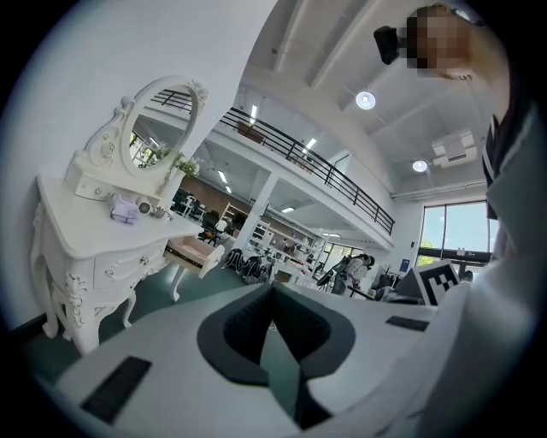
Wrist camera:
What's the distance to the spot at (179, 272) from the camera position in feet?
2.9 ft
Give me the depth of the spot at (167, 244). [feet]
1.8 ft
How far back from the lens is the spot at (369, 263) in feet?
6.4 ft
